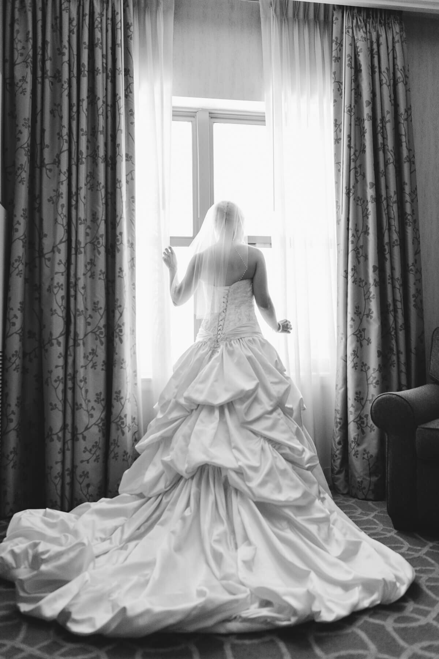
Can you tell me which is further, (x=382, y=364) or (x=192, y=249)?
(x=382, y=364)

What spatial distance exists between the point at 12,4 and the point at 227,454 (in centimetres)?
267

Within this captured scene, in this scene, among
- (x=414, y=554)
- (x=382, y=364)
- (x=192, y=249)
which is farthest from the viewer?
(x=382, y=364)

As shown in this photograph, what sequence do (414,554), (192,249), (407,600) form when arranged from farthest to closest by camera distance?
(192,249) → (414,554) → (407,600)

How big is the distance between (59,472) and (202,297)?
1212mm

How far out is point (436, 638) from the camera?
4.92 ft

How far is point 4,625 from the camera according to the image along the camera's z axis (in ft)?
5.26

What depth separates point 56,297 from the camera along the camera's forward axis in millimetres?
2738

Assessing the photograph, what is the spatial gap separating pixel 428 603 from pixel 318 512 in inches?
18.1

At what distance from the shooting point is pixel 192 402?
2.18 meters

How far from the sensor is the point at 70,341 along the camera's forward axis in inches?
108

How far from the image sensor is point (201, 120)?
3.36 m

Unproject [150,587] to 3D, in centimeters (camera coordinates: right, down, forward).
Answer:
(-21, 80, 159)

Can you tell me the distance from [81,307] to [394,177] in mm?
2044

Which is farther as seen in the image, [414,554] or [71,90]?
[71,90]

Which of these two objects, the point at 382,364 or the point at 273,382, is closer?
the point at 273,382

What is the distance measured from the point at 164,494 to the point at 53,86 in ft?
7.38

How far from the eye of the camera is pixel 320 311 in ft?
10.7

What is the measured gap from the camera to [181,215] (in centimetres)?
332

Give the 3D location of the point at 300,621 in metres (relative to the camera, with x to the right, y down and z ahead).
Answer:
(0.24, 0.88, 1.55)

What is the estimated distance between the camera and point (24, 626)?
1.60 m

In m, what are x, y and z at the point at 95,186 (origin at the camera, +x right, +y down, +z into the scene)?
(-0.69, -0.80, 2.85)

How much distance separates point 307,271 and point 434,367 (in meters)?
0.93
